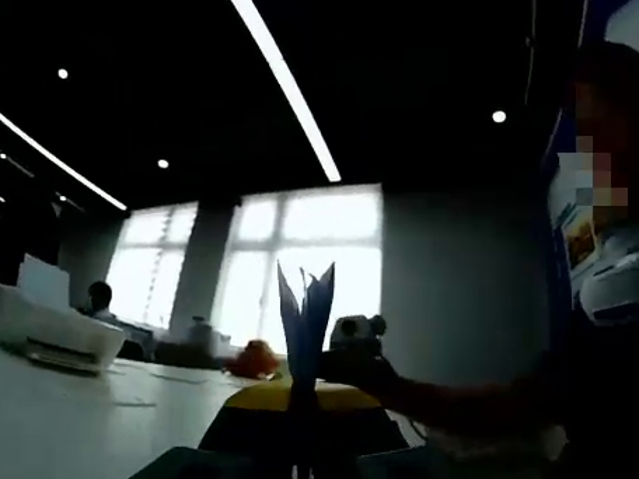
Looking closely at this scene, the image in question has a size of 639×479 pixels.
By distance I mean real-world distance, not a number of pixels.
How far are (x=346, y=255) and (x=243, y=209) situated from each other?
4.908 feet

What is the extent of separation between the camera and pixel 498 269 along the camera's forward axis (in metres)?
2.298

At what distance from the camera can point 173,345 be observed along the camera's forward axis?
8.441 ft

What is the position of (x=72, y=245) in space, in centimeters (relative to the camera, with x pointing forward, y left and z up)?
(459.4, 516.8, -12.3)

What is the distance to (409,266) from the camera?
2.601m

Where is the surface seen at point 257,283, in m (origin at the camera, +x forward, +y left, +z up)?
(3.050, 0.654, -0.467)

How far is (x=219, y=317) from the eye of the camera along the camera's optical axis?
118.17 inches

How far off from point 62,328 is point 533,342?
2947mm

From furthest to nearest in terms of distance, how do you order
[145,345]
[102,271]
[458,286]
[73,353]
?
1. [102,271]
2. [458,286]
3. [145,345]
4. [73,353]

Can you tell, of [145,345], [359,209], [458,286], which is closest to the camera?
[145,345]

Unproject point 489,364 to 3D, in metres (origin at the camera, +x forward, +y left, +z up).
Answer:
(1.990, -1.429, -1.020)

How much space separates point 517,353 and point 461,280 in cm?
84.7

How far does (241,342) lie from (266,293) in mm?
577

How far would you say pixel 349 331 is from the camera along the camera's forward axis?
1.495 ft

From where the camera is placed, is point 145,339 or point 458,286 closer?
point 145,339

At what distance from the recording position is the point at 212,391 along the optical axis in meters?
0.880

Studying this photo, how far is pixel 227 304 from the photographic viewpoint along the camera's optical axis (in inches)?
120.05

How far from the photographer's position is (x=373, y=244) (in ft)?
9.284

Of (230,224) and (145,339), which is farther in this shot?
(230,224)

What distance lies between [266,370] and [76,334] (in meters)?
1.331

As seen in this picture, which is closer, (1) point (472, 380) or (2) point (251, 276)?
(1) point (472, 380)

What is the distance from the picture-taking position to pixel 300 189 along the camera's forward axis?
11.180ft

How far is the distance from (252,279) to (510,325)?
258.6 cm
